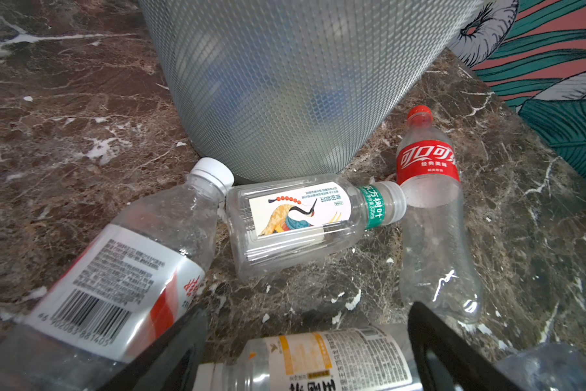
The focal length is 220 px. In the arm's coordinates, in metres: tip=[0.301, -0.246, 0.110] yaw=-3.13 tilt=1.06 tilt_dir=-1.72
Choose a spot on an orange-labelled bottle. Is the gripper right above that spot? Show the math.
Orange-labelled bottle: at (321, 358)
Where the gripper would land: (270, 327)
Gap right in the image ≈ 0.023 m
Gap up in the image ≈ -0.016 m
Image right, in the arm's axes = (cos(yaw), sin(yaw)) = (cos(-3.13), sin(-3.13)) = (-1.000, -0.012)
Image up, in the arm's axes = (-sin(yaw), cos(yaw)) = (0.012, -1.000)
Move = gap right × image right + gap up × image up = 0.023 × (-1.000, -0.012) + (-0.016) × (0.012, -1.000) = (-0.023, 0.016) m
Target = tip + move = (0.301, -0.246) + (-0.023, 0.016) = (0.278, -0.230) m
Length of the move = √((-0.023)² + 0.016²) = 0.028 m
Lined up (within 0.02 m)? 0.028 ≥ 0.02, so no
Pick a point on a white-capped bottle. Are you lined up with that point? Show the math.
White-capped bottle: at (128, 270)
Where the gripper would land: (270, 327)
Gap right in the image ≈ -0.084 m
Gap up in the image ≈ 0.021 m
Image right, in the arm's axes = (cos(yaw), sin(yaw)) = (cos(-3.13), sin(-3.13)) = (-1.000, -0.012)
Image up, in the arm's axes = (-sin(yaw), cos(yaw)) = (0.012, -1.000)
Move = gap right × image right + gap up × image up = -0.084 × (-1.000, -0.012) + 0.021 × (0.012, -1.000) = (0.084, -0.020) m
Target = tip + move = (0.301, -0.246) + (0.084, -0.020) = (0.385, -0.266) m
Length of the move = √(0.084² + (-0.020)²) = 0.086 m
Lined up (within 0.02 m)? 0.086 ≥ 0.02, so no
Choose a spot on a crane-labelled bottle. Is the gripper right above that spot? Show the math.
Crane-labelled bottle: at (304, 217)
Where the gripper would land: (270, 327)
Gap right in the image ≈ 0.010 m
Gap up in the image ≈ 0.061 m
Image right, in the arm's axes = (cos(yaw), sin(yaw)) = (cos(-3.13), sin(-3.13)) = (-1.000, -0.012)
Image up, in the arm's axes = (-sin(yaw), cos(yaw)) = (0.012, -1.000)
Move = gap right × image right + gap up × image up = 0.010 × (-1.000, -0.012) + 0.061 × (0.012, -1.000) = (-0.009, -0.061) m
Target = tip + move = (0.301, -0.246) + (-0.009, -0.061) = (0.292, -0.307) m
Length of the move = √((-0.009)² + (-0.061)²) = 0.062 m
Lined up (within 0.02 m)? 0.062 ≥ 0.02, so no
